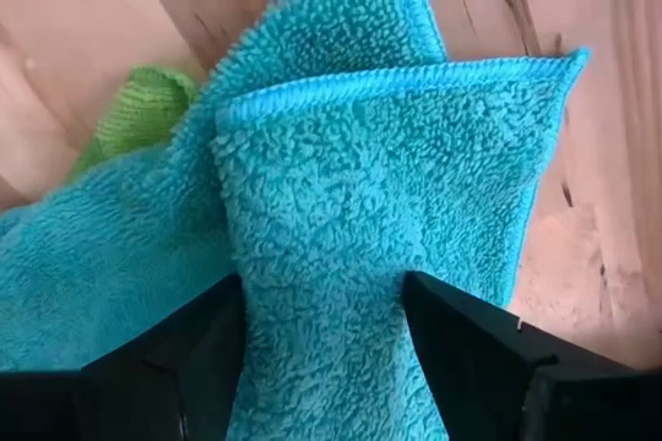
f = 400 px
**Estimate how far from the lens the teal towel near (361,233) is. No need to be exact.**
Around 10 cm.

